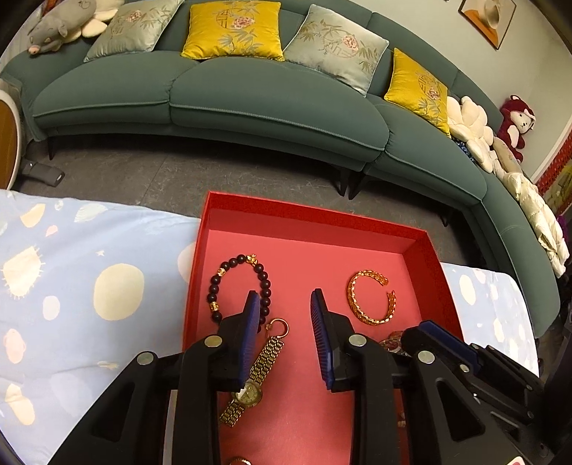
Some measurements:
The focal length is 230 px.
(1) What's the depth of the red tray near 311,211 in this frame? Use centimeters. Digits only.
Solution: 20
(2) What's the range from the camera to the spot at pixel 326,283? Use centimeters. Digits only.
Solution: 21
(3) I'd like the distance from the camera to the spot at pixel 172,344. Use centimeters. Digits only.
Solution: 14
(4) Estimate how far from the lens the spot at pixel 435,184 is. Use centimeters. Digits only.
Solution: 77
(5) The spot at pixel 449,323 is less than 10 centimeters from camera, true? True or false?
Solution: false
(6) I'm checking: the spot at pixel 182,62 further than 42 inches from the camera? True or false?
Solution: false
